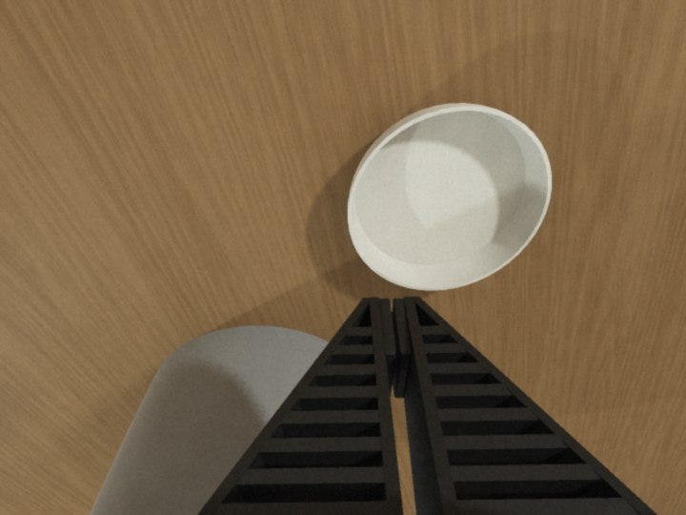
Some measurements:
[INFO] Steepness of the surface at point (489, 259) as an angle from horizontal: 79 deg
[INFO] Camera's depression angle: 55 deg
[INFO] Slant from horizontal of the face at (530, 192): 73 deg
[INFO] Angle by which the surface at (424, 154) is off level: 0 deg
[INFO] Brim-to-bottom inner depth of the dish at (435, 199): 1.4 cm
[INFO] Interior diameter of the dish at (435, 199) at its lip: 7.8 cm
